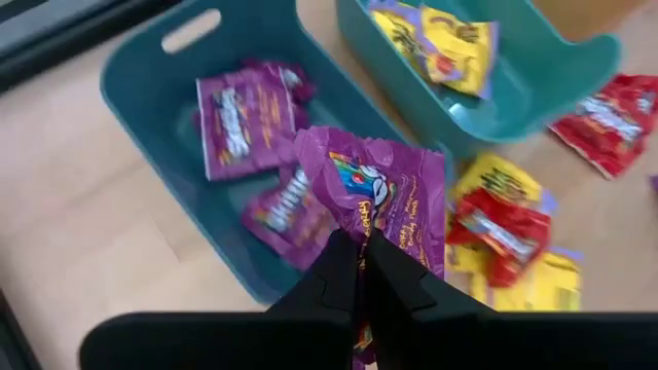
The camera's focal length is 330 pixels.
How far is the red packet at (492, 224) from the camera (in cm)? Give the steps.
Physical span ≈ 6.6 cm
Edge pixels: (463, 197), (531, 261)
Apparent span = sqrt((531 - 463)^2 + (261 - 197)^2) = 93 px
Depth = focal length * physical span / apparent span = 330 * 6.6 / 93 = 23.4 cm
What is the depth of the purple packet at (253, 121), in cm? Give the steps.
Physical span ≈ 7.2 cm
Edge pixels: (202, 127), (293, 117)
Apparent span = sqrt((293 - 202)^2 + (127 - 117)^2) = 92 px
Depth = focal length * physical span / apparent span = 330 * 7.2 / 92 = 25.8 cm
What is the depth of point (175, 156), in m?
0.239
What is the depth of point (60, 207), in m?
0.257
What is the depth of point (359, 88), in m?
0.244
